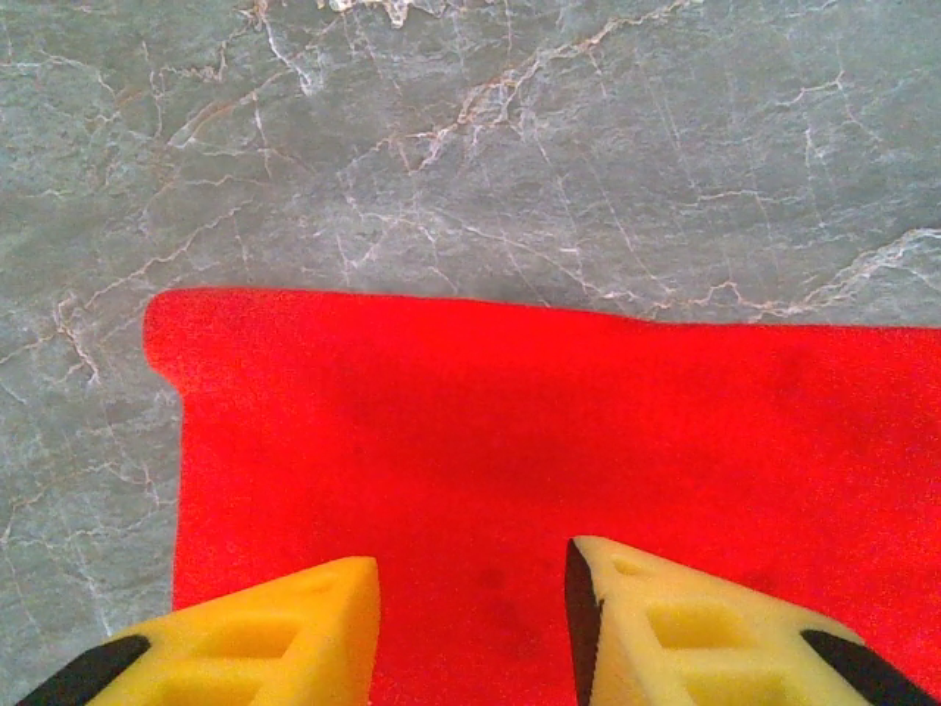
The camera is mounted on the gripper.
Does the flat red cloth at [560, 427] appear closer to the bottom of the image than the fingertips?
No.
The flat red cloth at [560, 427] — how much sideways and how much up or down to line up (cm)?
Adjust 1.9 cm right and 0.3 cm up.
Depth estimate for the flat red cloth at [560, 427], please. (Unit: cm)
12.6 cm, roughly.
